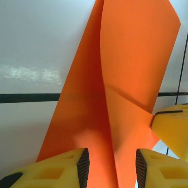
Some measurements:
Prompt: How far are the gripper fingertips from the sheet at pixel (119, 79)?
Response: roughly 0.051 meters

